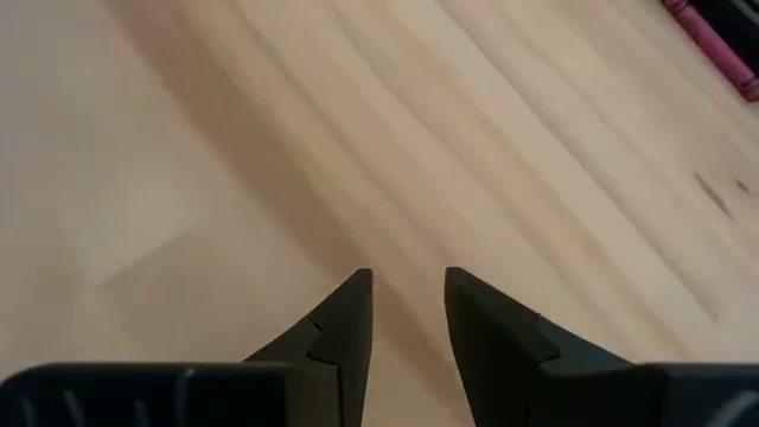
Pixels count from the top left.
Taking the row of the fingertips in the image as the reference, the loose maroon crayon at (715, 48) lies above it.
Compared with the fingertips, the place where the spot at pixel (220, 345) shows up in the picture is lower.
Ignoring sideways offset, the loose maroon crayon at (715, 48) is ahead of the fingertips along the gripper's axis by 15.1 centimeters.
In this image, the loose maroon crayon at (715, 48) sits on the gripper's right.
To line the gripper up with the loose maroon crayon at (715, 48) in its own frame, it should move 18.9 centimeters right and 6.9 centimeters up.
